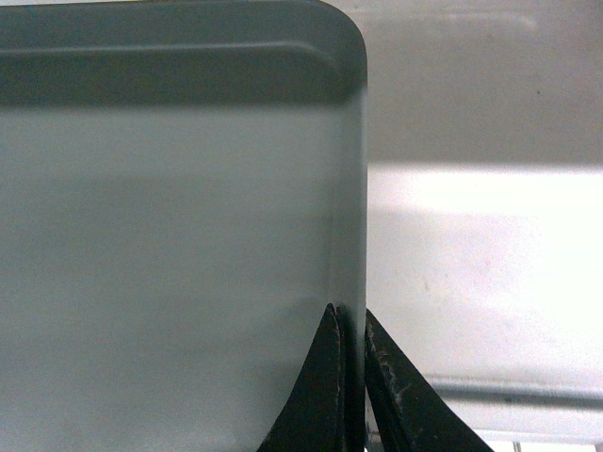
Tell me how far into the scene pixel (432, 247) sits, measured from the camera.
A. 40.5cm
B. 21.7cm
B

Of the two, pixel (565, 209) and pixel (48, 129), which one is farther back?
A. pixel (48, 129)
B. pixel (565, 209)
B

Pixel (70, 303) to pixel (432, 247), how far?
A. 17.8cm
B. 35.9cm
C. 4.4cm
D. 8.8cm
A

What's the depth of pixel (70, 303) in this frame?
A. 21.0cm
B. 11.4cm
B

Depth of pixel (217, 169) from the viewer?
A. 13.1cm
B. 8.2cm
A

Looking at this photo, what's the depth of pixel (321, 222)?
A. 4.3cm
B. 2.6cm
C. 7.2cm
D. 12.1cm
D

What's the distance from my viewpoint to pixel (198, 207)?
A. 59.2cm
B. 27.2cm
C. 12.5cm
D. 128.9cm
C

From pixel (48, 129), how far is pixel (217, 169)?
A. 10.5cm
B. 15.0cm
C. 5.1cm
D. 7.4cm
D

